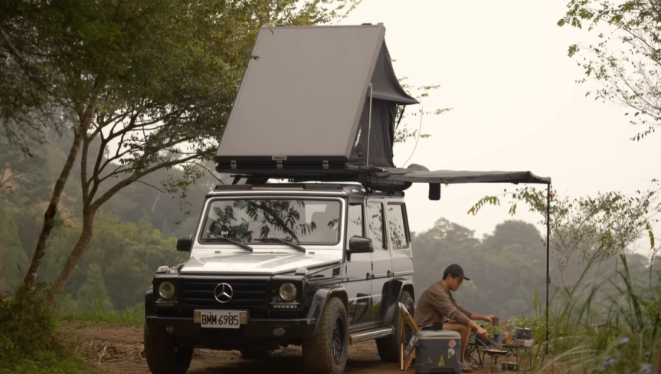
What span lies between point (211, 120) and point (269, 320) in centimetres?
1066

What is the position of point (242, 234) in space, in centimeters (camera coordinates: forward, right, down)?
(1134, -106, 57)

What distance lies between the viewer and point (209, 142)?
21782mm

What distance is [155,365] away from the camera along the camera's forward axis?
10.5 meters

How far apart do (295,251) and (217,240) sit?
3.26 feet

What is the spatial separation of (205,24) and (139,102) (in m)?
3.96

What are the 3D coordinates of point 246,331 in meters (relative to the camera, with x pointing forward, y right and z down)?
(10.02, -0.90, 1.54)

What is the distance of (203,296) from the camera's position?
10149 mm

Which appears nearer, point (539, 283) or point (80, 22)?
point (80, 22)

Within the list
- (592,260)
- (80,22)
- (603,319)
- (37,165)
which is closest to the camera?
(603,319)

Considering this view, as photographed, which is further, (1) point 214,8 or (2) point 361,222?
(1) point 214,8

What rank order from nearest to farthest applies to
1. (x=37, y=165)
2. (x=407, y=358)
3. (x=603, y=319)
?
(x=603, y=319) < (x=407, y=358) < (x=37, y=165)

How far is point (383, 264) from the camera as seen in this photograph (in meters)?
12.5

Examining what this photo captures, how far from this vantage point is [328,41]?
525 inches

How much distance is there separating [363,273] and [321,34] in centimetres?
379

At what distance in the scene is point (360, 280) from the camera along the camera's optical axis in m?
11.5

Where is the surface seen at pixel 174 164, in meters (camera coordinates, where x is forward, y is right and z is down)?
(22.33, -3.70, -0.54)

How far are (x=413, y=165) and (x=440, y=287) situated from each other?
104 inches

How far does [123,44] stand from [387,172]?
152 inches

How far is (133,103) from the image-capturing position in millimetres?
19798

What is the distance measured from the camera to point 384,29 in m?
13.4

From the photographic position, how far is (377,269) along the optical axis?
1225 centimetres

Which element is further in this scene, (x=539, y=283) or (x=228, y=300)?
(x=539, y=283)
